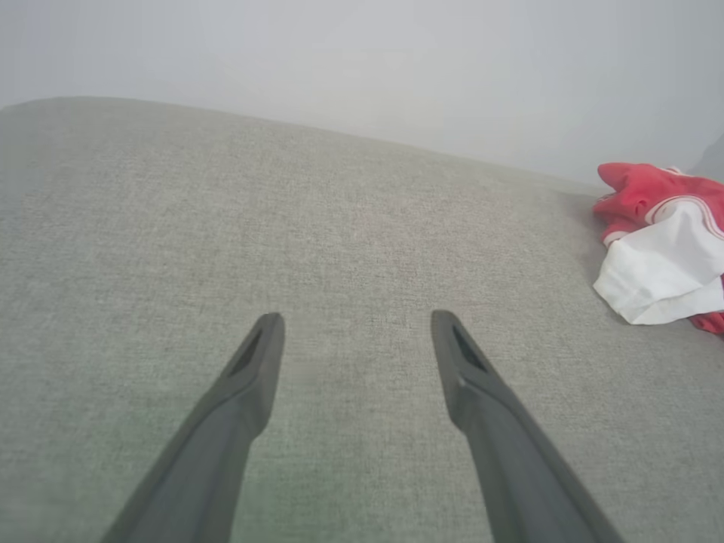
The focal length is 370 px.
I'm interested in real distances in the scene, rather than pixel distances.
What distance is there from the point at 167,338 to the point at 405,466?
0.406 ft

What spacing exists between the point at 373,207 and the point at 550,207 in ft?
0.574

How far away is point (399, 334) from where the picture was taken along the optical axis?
201 mm

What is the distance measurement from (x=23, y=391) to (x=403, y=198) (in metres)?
0.250

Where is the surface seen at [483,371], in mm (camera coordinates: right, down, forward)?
(26, 22, 81)

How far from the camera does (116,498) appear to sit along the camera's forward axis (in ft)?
0.443

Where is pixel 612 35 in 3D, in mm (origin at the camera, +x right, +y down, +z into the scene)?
(353, -333, 493)

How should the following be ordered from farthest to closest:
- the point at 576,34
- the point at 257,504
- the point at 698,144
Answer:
the point at 698,144 → the point at 576,34 → the point at 257,504

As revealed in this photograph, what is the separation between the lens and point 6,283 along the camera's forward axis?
0.595 feet

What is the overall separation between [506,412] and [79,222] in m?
0.252

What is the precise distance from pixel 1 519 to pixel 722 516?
31.5 centimetres

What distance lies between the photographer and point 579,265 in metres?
0.277

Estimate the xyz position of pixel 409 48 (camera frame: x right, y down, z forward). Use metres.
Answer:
(0.063, -0.296, 0.478)

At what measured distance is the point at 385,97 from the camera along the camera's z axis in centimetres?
51.8

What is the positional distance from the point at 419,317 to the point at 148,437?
0.141 m

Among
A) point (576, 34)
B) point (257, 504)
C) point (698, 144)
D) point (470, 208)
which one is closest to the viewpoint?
point (257, 504)

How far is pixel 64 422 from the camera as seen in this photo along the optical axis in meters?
0.145

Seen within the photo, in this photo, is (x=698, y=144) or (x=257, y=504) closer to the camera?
(x=257, y=504)

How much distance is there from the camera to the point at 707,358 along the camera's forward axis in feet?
0.791

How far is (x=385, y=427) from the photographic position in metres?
0.169

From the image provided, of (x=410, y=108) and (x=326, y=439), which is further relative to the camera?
(x=410, y=108)

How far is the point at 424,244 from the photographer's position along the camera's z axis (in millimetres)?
256

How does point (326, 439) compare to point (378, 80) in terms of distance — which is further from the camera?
point (378, 80)
